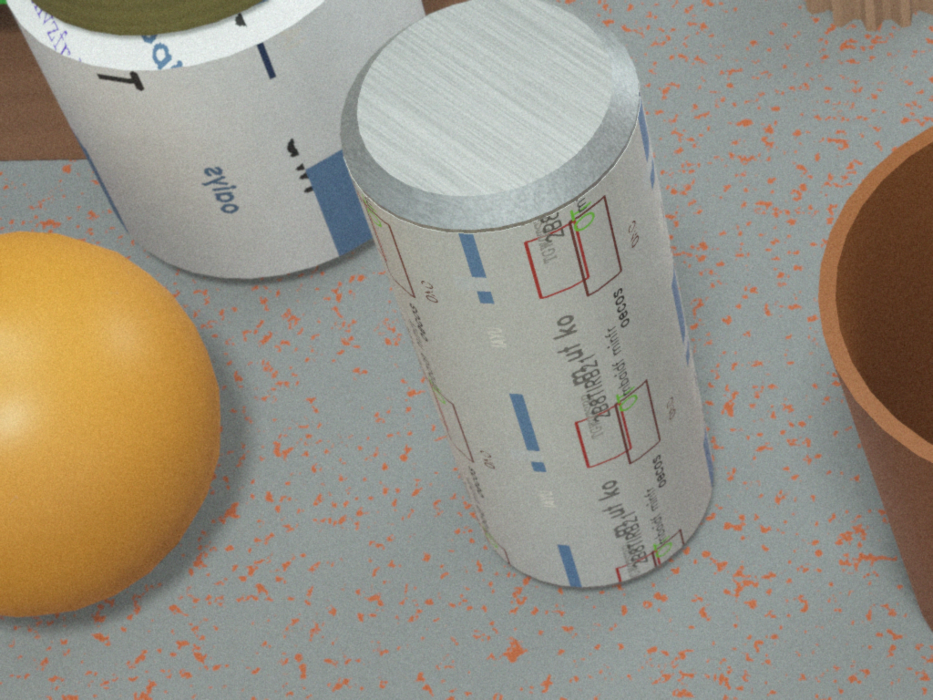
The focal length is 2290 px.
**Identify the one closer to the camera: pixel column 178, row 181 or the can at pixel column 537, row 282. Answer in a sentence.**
For pixel column 178, row 181 versus the can at pixel column 537, row 282, closer to the camera is the can at pixel column 537, row 282.

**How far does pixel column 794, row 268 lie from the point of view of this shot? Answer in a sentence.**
The camera is separated from pixel column 794, row 268 by 52.8 cm.

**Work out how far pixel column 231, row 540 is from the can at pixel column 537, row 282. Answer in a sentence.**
The vector from pixel column 231, row 540 to the can at pixel column 537, row 282 has a length of 14.5 cm.

